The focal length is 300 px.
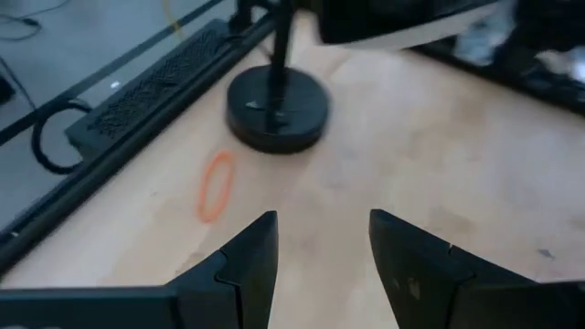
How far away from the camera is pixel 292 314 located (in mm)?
241

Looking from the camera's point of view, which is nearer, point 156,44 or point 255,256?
point 255,256

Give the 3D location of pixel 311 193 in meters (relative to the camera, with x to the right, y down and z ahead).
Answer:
(0.017, 0.027, 0.309)

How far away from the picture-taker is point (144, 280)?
0.793 feet

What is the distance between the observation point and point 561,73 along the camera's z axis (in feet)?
1.537

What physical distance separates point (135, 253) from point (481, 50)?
555mm

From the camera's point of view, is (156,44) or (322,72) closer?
(322,72)

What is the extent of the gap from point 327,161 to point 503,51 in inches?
13.81

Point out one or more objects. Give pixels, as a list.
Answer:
- orange rubber band (217, 185)

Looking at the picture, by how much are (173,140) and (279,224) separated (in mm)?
152

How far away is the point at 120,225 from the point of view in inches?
10.43

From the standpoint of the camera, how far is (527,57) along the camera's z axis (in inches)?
17.06

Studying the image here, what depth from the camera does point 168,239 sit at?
263 millimetres

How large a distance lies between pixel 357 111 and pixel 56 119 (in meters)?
1.301

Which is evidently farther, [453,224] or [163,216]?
[453,224]

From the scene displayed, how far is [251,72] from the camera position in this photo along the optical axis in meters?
0.364

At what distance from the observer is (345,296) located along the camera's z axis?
254 millimetres

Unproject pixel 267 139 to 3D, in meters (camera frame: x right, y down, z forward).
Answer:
(-0.030, -0.030, 0.318)
